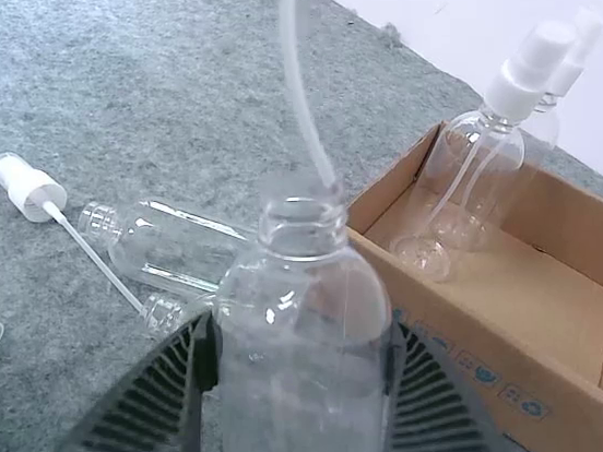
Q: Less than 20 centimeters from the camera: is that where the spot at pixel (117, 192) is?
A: no
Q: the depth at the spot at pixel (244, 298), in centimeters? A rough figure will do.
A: About 12 centimeters from the camera.
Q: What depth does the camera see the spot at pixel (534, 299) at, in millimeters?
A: Close to 304 millimeters.
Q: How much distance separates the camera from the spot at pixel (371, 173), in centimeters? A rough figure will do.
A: I'd say 36 centimeters.
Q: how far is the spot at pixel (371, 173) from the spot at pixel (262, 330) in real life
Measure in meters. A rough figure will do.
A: Around 0.26 meters, point to point.
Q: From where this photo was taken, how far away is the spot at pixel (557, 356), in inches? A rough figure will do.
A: Maybe 11 inches.
